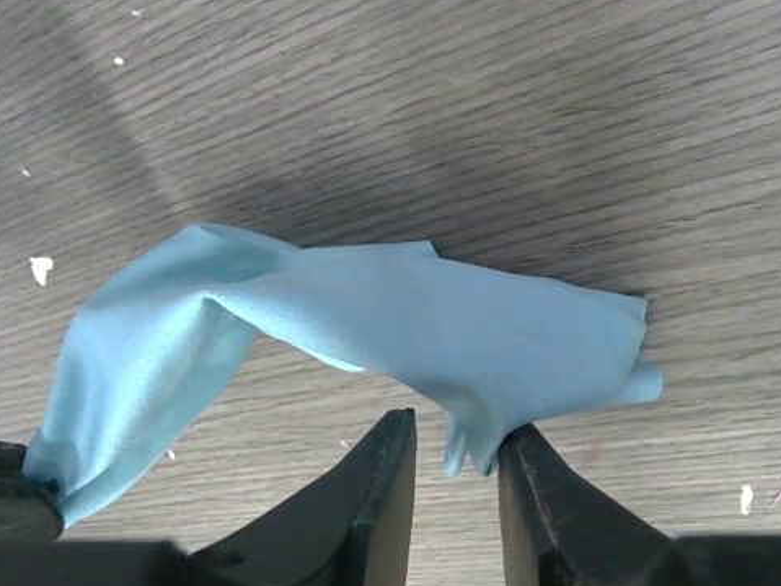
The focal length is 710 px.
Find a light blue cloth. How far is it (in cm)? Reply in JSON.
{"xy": [511, 345], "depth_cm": 12.6}
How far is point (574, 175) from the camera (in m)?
0.130
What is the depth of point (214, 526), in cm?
22.1
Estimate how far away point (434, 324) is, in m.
0.124
